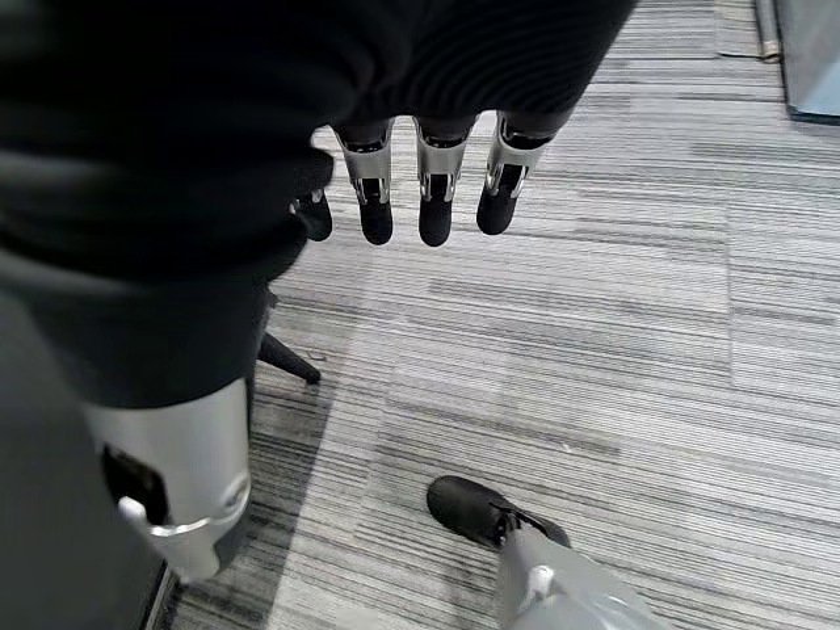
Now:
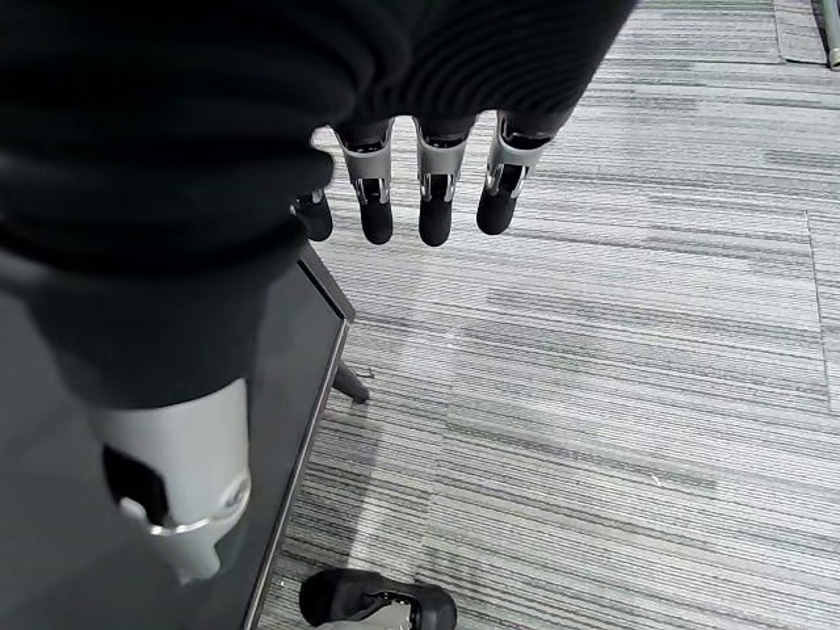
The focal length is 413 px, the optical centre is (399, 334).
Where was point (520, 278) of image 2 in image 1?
[459, 269]
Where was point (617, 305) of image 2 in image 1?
[543, 291]
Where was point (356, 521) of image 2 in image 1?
[305, 486]
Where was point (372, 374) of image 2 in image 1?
[324, 357]
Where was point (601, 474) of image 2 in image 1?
[519, 443]
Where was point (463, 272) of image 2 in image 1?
[409, 264]
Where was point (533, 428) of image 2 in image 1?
[462, 403]
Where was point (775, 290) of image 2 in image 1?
[688, 276]
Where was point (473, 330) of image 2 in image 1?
[415, 316]
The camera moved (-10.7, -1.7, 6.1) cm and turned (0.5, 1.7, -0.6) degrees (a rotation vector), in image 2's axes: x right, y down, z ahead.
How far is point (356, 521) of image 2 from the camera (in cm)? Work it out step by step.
Match in image 1: (305, 486)
Lens distortion: small
Corrected for the turn = (305, 486) rotated by (-0.5, -1.7, 0.6) degrees = (290, 490)
Shift in x = 290 - 356 = -66 px
Pixels from centre = 290 - 399 = -109 px
Depth = (focal length * move right - pixels from centre * move ahead) / shift = (413 * (-10.7) - (-109) * 6.1) / (-66) = (-4419.1 - (-664.9)) / (-66) = -3754.2 / (-66) = 56.9 cm
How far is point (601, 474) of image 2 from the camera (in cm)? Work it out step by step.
Match in image 1: (519, 443)
Lens distortion: small
Corrected for the turn = (519, 443) rotated by (-0.5, -1.7, 0.6) degrees = (505, 447)
Shift in x = 505 - 601 = -96 px
Pixels from centre = 505 - 399 = 106 px
Depth = (focal length * move right - pixels from centre * move ahead) / shift = (413 * (-10.7) - 106 * 6.1) / (-96) = (-4419.1 - 646.6) / (-96) = -5065.7 / (-96) = 52.8 cm
